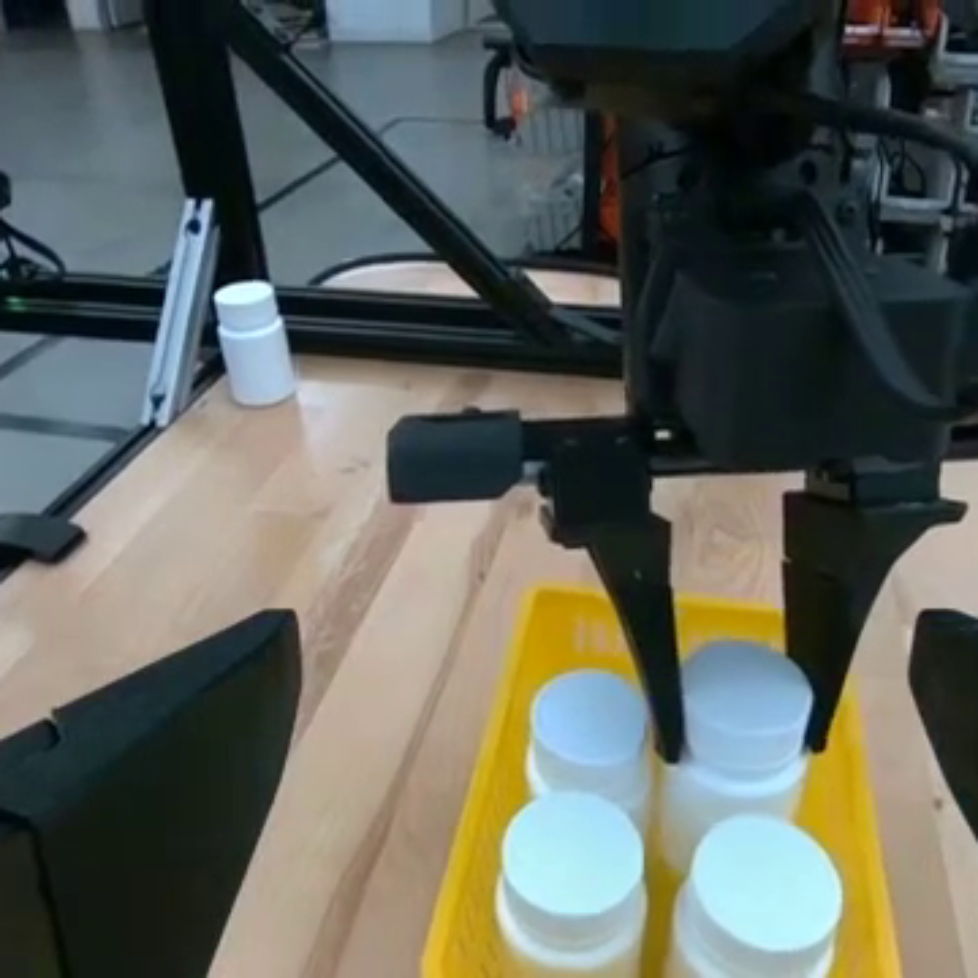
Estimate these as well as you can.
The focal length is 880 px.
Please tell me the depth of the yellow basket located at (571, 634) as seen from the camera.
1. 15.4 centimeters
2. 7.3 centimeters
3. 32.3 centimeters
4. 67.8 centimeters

3

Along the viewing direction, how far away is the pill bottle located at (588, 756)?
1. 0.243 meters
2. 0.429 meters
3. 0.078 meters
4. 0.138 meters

1

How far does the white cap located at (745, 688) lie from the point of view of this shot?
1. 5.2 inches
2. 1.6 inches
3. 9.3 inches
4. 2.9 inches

3

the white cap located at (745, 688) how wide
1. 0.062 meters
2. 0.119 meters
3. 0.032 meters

3

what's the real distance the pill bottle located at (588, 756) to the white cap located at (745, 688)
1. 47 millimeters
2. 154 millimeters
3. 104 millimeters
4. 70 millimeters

1

